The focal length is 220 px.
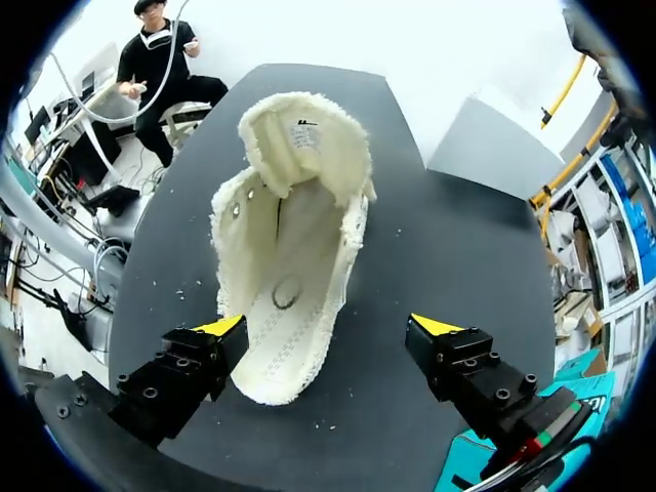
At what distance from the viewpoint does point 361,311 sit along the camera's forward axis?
0.638ft

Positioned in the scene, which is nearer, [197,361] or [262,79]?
[197,361]

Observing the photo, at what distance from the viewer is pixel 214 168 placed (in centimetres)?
24.8

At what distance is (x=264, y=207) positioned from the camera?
0.167 metres

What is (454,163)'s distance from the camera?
0.904ft

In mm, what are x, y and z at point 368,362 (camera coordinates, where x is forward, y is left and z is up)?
(174, -37, -109)

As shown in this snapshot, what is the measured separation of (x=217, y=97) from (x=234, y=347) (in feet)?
4.411

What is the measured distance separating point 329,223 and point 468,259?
184 mm

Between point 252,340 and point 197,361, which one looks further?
point 252,340

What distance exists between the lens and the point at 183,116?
132.0 cm

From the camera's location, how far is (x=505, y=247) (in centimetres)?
25.3

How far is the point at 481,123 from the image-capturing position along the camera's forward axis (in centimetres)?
19.8

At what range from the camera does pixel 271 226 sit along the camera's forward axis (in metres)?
0.189

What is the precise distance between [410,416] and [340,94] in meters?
0.527

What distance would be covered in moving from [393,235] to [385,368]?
14.1 cm

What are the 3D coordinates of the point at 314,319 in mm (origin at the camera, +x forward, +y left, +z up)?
(177, 11, -65)

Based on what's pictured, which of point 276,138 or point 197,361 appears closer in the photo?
point 197,361

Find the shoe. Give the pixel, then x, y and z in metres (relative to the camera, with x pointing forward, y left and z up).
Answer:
(292, 267), at (0.195, 0.032, -0.022)
